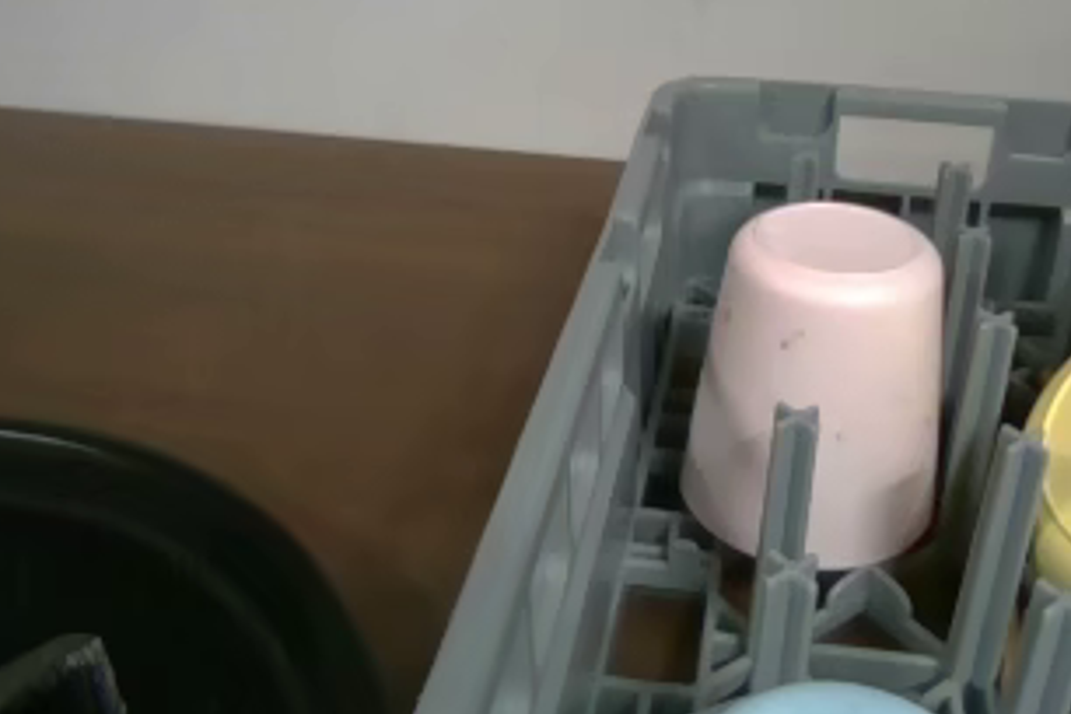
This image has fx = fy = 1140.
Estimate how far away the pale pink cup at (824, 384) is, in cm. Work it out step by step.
Physical size ≈ 6.4 cm
Endpoints: (708, 361), (934, 406)
Size in pixels = √((934 − 708)² + (406 − 361)²) = 230 px
Distance = focal length × physical size ÷ size in pixels = 1140 × 6.4 ÷ 230 = 31.7 cm
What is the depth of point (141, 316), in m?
0.478
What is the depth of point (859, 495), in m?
0.311
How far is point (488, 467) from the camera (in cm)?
39.8
